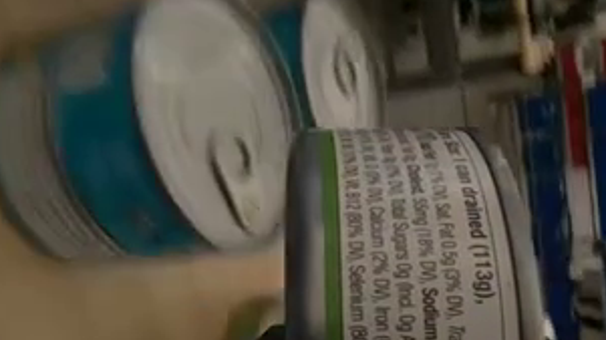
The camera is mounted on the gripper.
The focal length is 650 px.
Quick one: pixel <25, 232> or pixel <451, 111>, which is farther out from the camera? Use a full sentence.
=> Between pixel <25, 232> and pixel <451, 111>, the one that lies farther from the camera is pixel <451, 111>.
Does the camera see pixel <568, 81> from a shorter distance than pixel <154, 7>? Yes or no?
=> no
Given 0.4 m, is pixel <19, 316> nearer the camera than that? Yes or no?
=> yes
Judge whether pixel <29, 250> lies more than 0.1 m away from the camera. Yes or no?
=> yes
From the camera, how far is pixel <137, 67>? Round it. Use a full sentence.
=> Relative to the camera, pixel <137, 67> sits at a depth of 0.17 m.
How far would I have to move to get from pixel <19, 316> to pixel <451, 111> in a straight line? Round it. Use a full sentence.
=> As the crow flies, pixel <19, 316> to pixel <451, 111> is 4.13 m.
